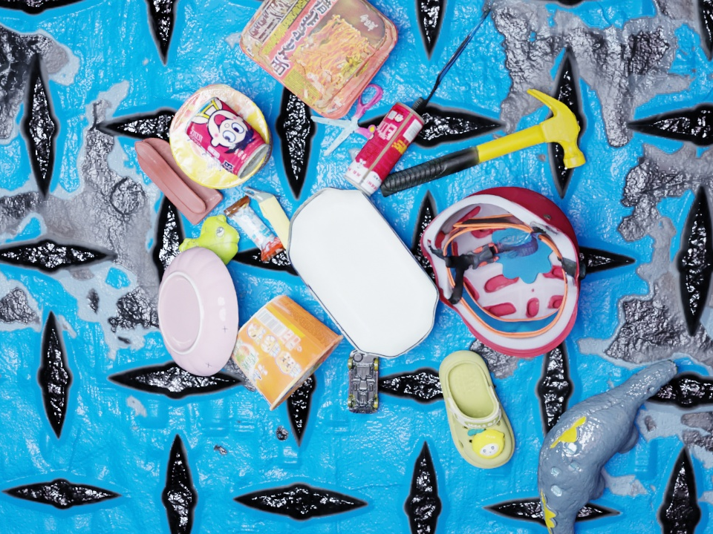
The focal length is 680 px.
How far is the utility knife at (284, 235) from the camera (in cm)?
103.4
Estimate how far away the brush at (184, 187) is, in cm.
101.8
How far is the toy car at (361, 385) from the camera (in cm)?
105.7
